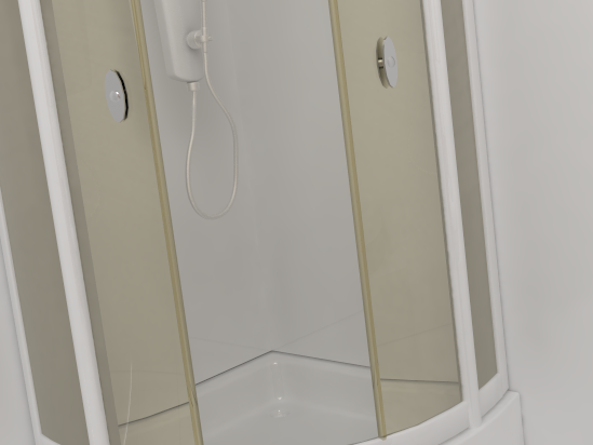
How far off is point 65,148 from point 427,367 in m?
0.94

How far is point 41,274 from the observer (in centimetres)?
222

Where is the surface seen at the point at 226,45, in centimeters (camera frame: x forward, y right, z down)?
(288, -21, -53)

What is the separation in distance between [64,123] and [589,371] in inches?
53.6

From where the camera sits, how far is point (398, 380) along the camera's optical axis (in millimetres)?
2132

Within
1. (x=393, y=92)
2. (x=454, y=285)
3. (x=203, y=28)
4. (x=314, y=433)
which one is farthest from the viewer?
(x=314, y=433)

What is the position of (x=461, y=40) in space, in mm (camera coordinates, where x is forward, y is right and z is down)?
(2265, 394, -434)

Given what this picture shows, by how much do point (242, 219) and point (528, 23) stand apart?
1.11 metres

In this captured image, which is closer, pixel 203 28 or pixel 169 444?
pixel 169 444

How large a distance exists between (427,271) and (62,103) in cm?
88

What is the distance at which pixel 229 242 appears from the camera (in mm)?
2914

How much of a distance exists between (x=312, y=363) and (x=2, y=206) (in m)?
1.07

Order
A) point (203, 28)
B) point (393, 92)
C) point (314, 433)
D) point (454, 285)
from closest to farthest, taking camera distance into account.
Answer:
point (393, 92) < point (454, 285) < point (203, 28) < point (314, 433)

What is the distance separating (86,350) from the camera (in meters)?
2.14

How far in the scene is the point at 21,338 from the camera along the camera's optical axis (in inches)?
93.4

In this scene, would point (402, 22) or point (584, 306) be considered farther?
point (584, 306)

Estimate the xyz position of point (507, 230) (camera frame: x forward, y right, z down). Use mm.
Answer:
(2395, 528, 20)

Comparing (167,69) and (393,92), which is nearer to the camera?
(393,92)

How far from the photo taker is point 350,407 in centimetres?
281

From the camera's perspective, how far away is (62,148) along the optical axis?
207 centimetres

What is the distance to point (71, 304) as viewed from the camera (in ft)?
6.97

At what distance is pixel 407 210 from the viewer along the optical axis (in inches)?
83.1

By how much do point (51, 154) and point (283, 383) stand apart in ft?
4.01
